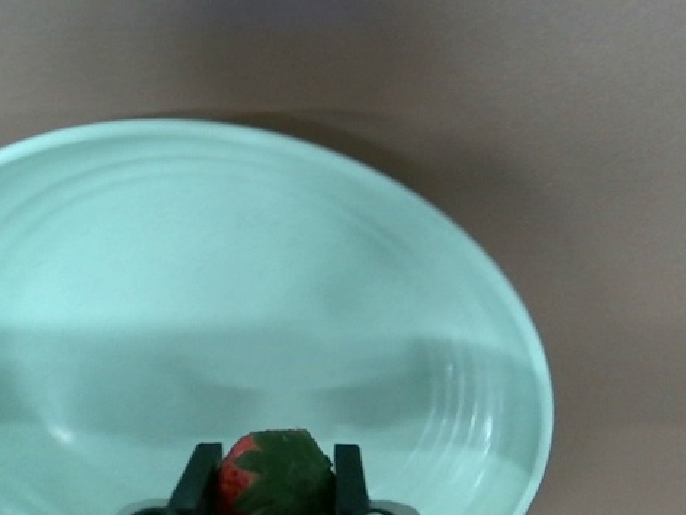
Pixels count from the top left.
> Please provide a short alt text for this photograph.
A gripper holds a strawberry over a pale mint-green dish on a brownish surface.
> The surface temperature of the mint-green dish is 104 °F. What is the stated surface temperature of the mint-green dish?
104 °F
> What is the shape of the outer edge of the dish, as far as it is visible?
Curved and rounded
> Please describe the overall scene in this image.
A pale mint-green dish rests on a plain brownish surface, with part of it extending beyond the frame. At the bottom of the image, a red strawberry with green leaves is positioned between two dark gripper fingers. Soft shadows fall across the dish and the surface beside it.
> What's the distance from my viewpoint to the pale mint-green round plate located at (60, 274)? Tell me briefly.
6.2 inches.
